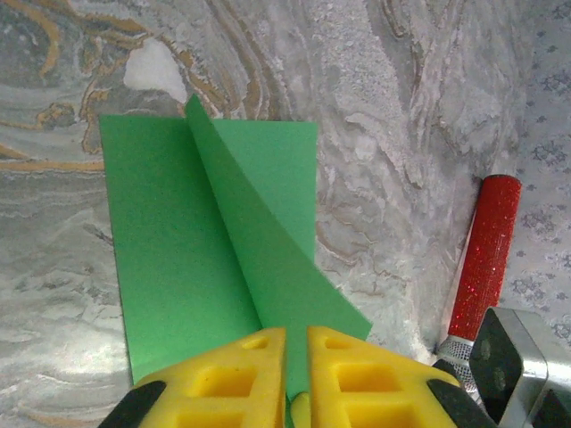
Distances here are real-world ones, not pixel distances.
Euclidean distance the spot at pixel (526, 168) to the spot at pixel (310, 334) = 65.7 cm
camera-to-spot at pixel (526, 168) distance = 59.3 cm
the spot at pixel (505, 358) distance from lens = 15.8 cm
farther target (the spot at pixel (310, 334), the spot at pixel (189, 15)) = the spot at pixel (189, 15)
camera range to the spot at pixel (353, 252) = 21.8 cm
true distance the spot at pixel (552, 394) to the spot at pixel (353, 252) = 11.4 cm
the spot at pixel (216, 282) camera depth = 13.6 cm
